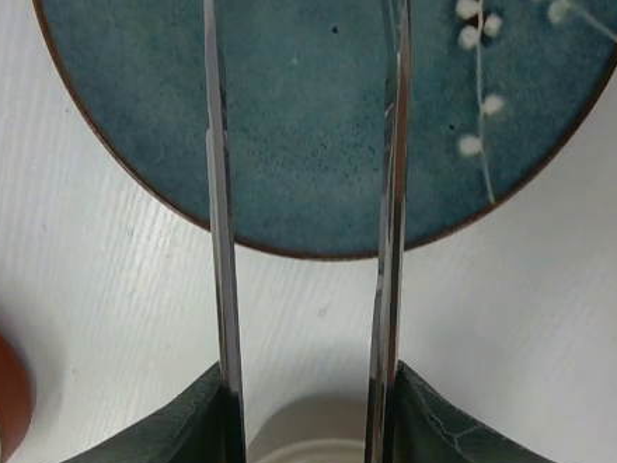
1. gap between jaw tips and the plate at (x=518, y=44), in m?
0.145 meters in a straight line.
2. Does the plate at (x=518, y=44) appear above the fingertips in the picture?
Yes.
